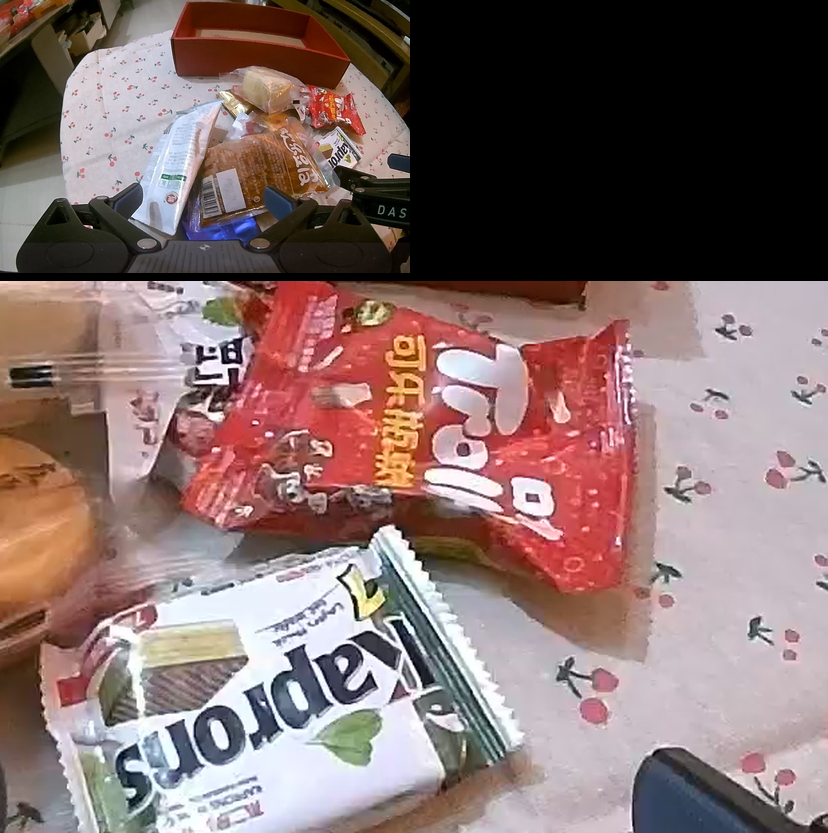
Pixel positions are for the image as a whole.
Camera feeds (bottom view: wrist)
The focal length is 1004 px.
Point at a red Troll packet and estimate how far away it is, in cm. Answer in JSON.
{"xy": [444, 439], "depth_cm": 23.3}
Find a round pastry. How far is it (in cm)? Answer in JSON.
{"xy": [2, 533], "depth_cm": 20.1}
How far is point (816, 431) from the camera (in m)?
0.254
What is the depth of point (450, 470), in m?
0.232
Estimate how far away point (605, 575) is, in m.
0.209
